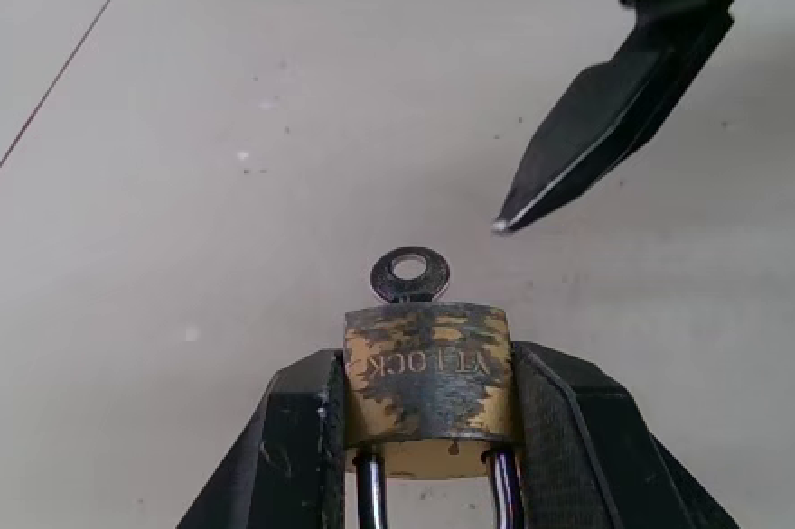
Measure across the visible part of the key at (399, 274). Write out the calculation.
Physical size ≈ 1.3 cm
Endpoints: (371, 274), (448, 274)
Size in the image = 448 − 371 = 77 px
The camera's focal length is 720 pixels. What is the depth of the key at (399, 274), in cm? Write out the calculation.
Depth = focal length × physical size ÷ size in the image = 720 × 1.3 ÷ 77 = 12.2 cm
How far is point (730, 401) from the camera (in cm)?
18.5
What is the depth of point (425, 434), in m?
0.088
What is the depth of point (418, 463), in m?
0.095
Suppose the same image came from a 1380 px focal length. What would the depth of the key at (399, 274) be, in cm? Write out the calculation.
Depth = focal length × physical size ÷ size in the image = 1380 × 1.3 ÷ 77 = 23.3 cm
